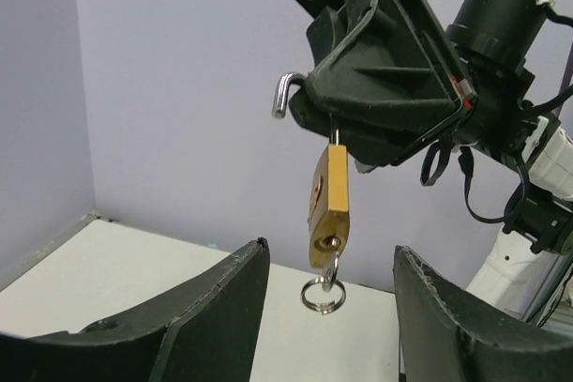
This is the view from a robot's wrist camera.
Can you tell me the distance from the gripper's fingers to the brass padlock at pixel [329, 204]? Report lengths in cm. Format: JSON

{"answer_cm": 2.4}

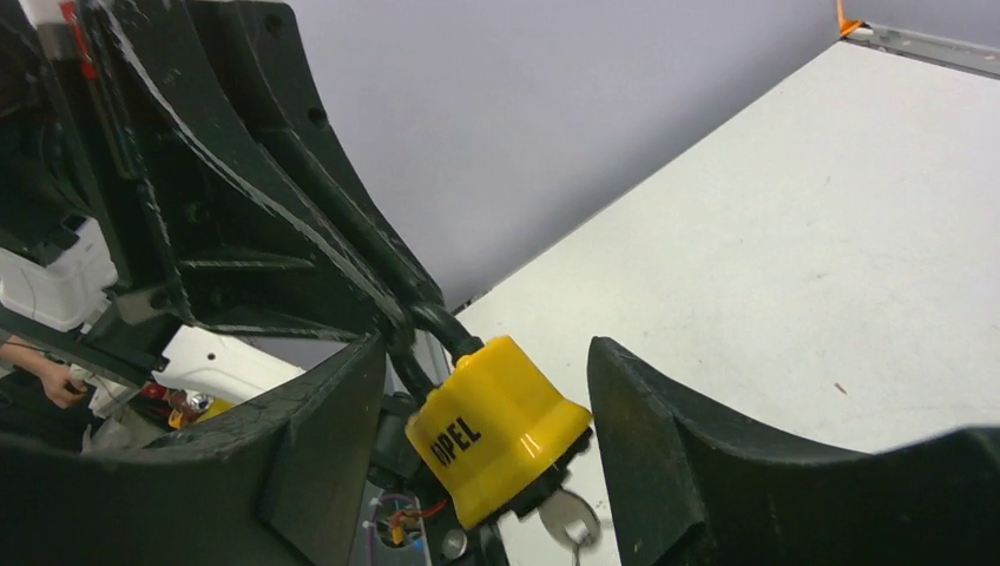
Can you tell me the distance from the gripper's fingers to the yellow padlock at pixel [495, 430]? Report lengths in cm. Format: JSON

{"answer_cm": 2.4}

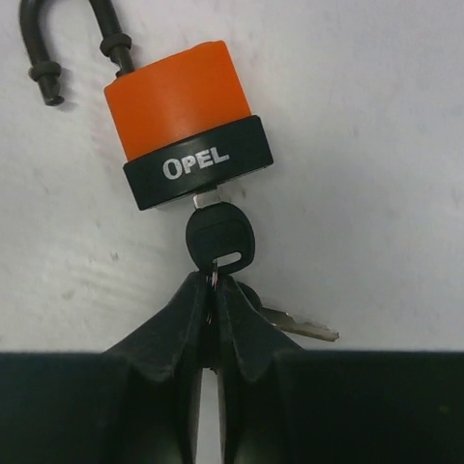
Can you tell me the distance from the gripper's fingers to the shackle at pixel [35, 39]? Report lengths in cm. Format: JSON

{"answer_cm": 10.0}

